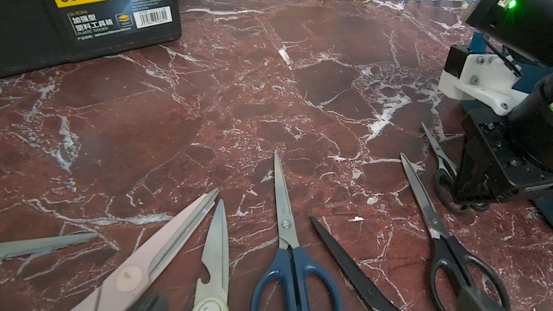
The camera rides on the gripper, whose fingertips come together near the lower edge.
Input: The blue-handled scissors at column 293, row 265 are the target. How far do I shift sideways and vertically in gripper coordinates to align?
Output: Left 1.5 cm / down 11.1 cm.
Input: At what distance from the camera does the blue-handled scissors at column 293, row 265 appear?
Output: 24.0 cm.
